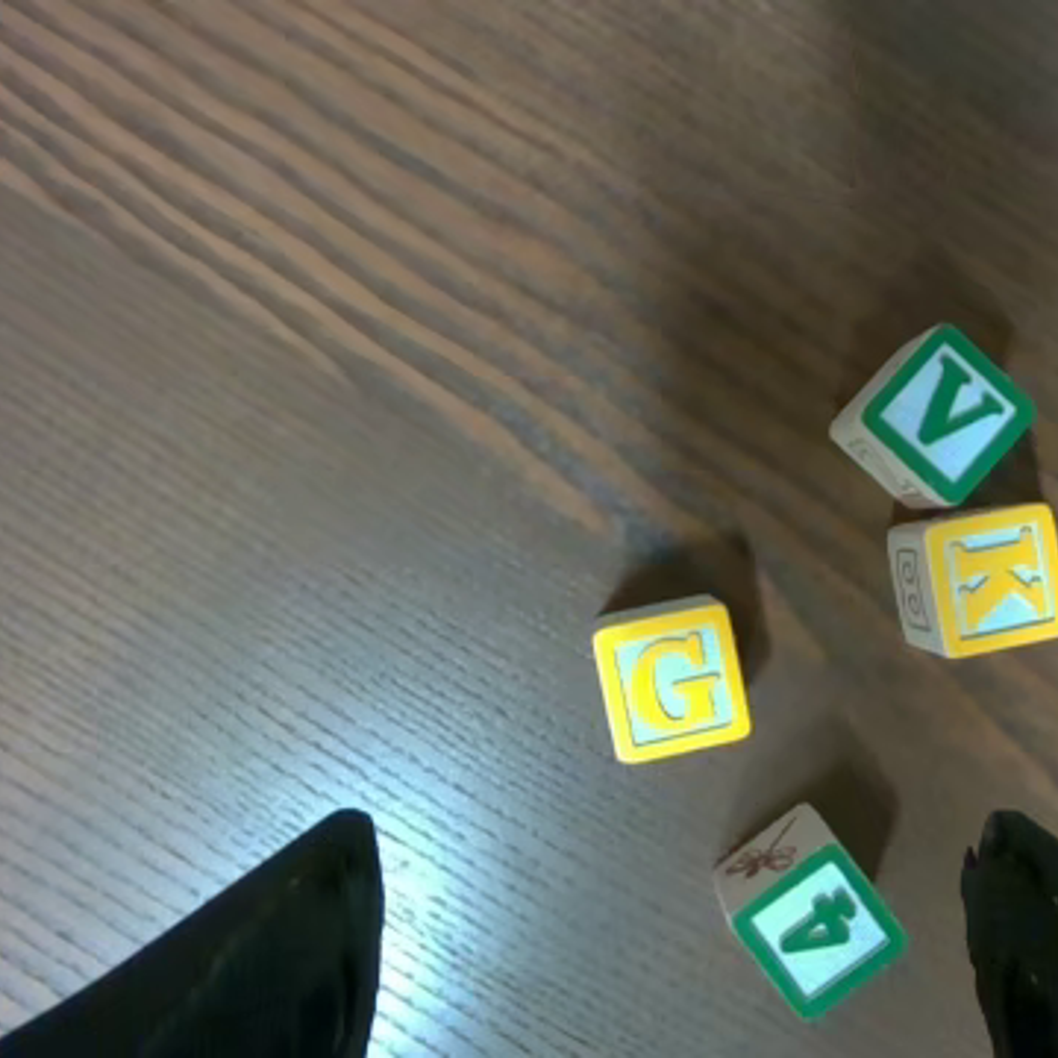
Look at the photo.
The span of the green block at x=821, y=936 from edge to edge is 1.1 inches.
Along the camera's viewing axis, the green block at x=821, y=936 is 8.2 inches out.
